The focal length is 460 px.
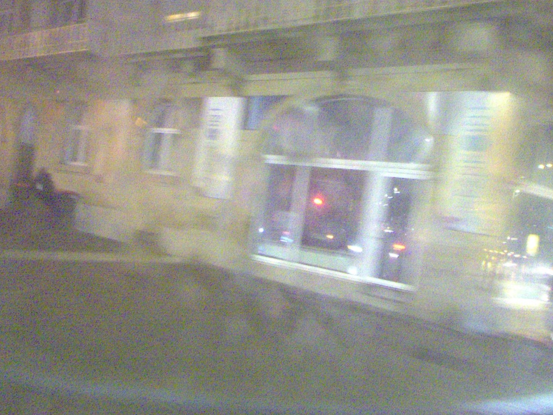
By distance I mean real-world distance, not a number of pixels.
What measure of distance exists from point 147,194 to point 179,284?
482 cm

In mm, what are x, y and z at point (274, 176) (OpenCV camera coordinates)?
(-35, -652, 10222)

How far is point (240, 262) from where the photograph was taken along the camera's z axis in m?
9.84

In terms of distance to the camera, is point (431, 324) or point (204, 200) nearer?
point (431, 324)

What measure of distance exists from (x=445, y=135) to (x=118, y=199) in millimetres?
8629

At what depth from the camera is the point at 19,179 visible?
14.3 m

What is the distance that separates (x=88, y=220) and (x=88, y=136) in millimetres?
2535

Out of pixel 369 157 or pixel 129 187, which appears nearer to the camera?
pixel 369 157

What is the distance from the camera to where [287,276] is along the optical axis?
914 centimetres

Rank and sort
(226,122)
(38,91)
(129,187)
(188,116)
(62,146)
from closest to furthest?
(226,122)
(188,116)
(129,187)
(62,146)
(38,91)

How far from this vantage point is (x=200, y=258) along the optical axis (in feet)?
34.3

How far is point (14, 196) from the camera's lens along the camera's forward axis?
16052 mm

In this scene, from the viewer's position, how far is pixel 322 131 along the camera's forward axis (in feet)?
30.3

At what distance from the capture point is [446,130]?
24.8 feet

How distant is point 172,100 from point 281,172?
3.26m

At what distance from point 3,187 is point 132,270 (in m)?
10.6

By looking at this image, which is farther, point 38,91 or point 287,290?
point 38,91

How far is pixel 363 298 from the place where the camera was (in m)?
8.13

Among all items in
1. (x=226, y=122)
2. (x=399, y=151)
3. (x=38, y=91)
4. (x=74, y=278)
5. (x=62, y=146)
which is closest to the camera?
(x=74, y=278)

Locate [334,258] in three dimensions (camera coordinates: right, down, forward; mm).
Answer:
(1160, 968, 9029)

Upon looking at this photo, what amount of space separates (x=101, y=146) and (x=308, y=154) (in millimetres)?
6635

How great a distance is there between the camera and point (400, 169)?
8.24m

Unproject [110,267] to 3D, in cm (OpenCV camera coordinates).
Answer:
(-289, 101, 817)
